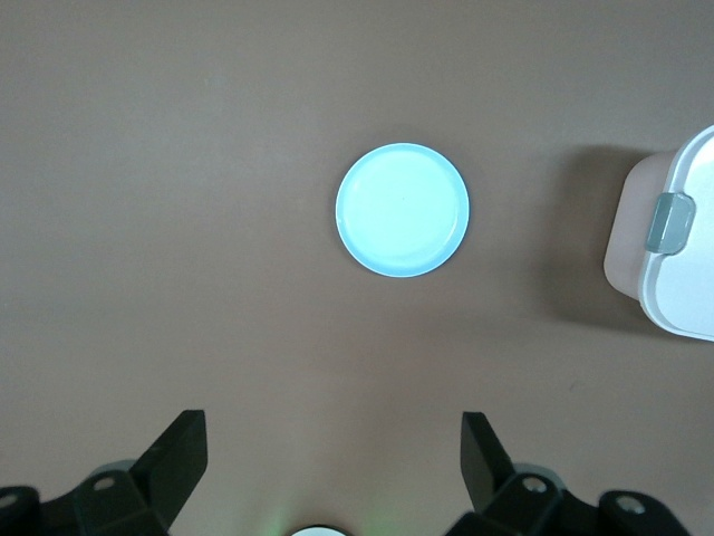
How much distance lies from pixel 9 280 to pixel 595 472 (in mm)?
967

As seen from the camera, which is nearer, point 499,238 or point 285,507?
point 499,238

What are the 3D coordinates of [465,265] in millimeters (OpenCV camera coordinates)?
(154, -11, 634)

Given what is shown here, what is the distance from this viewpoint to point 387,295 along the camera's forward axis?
2.118 ft

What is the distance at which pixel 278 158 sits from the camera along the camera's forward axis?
61.7 cm

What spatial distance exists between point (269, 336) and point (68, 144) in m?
0.405

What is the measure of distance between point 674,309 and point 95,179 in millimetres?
776

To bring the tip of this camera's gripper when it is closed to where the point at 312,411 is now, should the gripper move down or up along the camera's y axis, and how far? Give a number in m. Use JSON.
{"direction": "down", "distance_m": 0.156}

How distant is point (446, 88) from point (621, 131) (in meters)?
0.250

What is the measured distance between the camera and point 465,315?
2.121 feet

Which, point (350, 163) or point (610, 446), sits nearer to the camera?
point (350, 163)

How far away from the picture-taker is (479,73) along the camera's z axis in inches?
23.13

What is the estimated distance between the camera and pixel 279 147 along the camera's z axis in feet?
2.015

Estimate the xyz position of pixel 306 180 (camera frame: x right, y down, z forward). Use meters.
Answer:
(-0.078, -0.132, 0.621)

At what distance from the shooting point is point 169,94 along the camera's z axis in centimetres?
60.7

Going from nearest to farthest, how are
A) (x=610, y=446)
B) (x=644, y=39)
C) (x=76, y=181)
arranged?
(x=644, y=39)
(x=76, y=181)
(x=610, y=446)

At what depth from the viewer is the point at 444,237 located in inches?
24.35

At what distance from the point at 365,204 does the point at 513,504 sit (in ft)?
1.771

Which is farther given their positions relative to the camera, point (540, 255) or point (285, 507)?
point (285, 507)

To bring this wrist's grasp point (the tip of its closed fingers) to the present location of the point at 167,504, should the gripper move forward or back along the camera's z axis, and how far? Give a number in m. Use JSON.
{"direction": "back", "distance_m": 0.040}

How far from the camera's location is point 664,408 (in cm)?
66.1

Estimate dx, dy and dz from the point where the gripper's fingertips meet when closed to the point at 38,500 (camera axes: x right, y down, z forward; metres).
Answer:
(-0.067, -0.007, -0.061)

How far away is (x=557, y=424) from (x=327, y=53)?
0.649 meters

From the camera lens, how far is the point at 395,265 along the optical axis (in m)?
0.628

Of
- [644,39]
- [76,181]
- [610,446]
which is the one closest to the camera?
[644,39]

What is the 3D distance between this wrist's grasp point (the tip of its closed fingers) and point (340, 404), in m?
0.534

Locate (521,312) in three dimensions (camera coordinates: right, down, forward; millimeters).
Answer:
(240, 59, 643)
